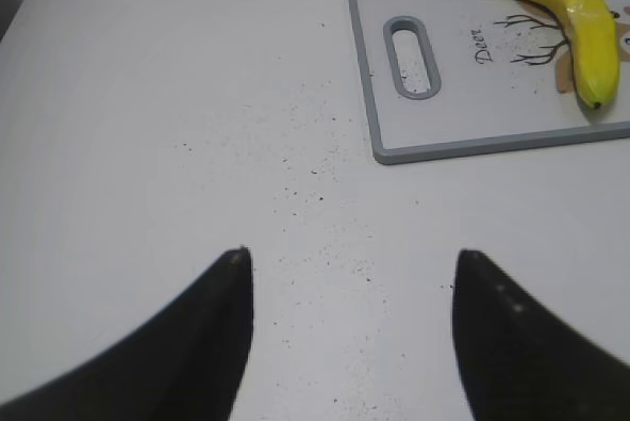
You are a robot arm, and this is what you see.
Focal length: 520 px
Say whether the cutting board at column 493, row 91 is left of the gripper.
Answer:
No.
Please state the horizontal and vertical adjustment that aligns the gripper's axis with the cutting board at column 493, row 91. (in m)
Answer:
right 0.12, down 0.04
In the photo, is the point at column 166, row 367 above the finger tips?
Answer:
No.
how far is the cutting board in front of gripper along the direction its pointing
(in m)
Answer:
0.33
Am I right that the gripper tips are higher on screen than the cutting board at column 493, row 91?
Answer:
No.
